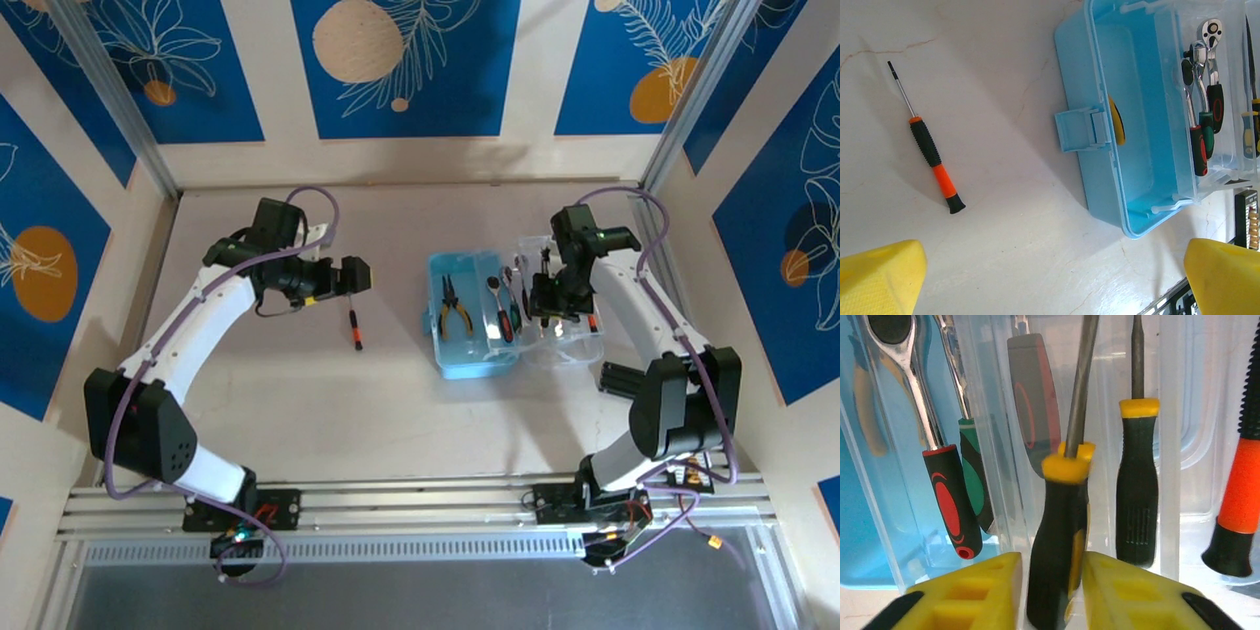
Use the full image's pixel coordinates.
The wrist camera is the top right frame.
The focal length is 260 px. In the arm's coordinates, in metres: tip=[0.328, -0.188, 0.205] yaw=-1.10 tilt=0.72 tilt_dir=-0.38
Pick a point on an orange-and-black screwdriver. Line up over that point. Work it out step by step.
Orange-and-black screwdriver: pixel (931, 164)
Spot straight below the gripper: (952, 196)
Error right in the picture ≈ -0.017 m
Error up in the picture ≈ 0.030 m
Picture right, in the arm's axes = (cos(yaw), sin(yaw)) = (cos(-1.10), sin(-1.10)) = (0.454, -0.891)
Picture up, in the arm's axes = (-sin(yaw), cos(yaw)) = (0.891, 0.454)
Move = error right × picture right + error up × picture up = -0.017 × (0.454, -0.891) + 0.030 × (0.891, 0.454) = (0.019, 0.029) m
Goal = tip + move = (0.328, -0.188) + (0.019, 0.029) = (0.347, -0.159) m
Distance to move = √(0.019² + 0.029²) = 0.035 m
Lined up to begin with (within 0.02 m)? 0.035 ≥ 0.02, so no
